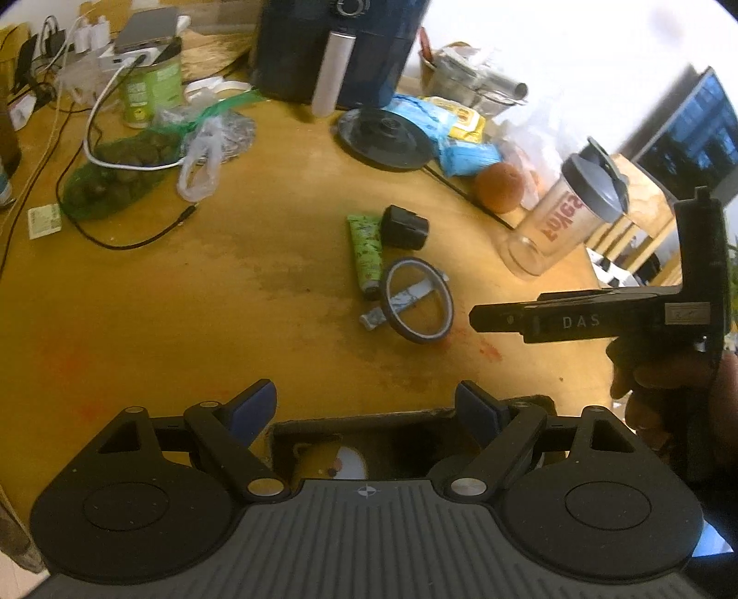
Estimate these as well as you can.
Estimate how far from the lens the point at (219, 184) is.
The depth is 35 cm.
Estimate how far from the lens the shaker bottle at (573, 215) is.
The depth is 33 cm.
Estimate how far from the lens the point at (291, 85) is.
The depth is 44 cm.
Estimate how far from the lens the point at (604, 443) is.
The depth is 7 cm.
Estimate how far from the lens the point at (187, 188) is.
The depth is 32 cm.
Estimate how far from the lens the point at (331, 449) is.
The depth is 22 cm.
